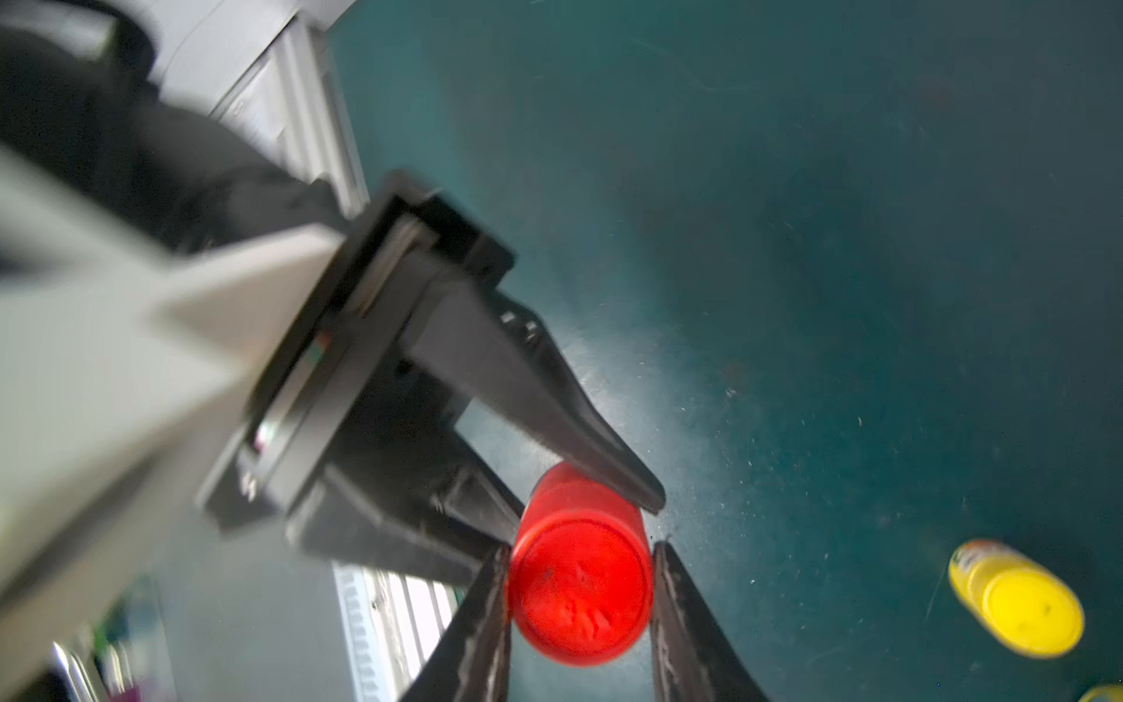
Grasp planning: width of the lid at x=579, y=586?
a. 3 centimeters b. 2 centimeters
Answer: a. 3 centimeters
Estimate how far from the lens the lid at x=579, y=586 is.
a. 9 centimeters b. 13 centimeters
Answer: a. 9 centimeters
